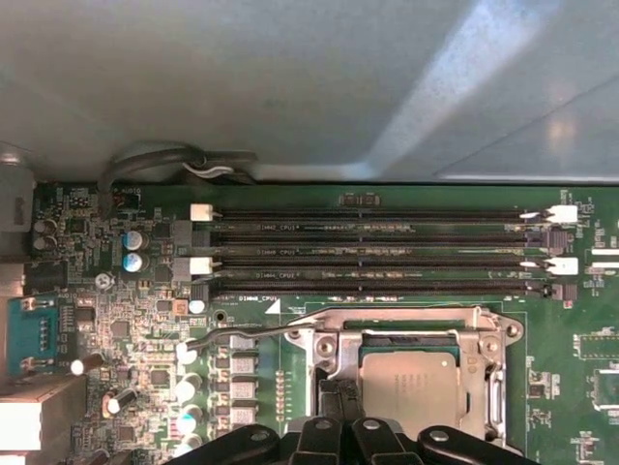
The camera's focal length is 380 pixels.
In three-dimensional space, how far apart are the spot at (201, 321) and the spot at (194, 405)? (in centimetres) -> 3.6 cm
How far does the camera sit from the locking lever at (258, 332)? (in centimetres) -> 16.0 cm
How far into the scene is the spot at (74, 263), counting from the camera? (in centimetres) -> 16.4 cm
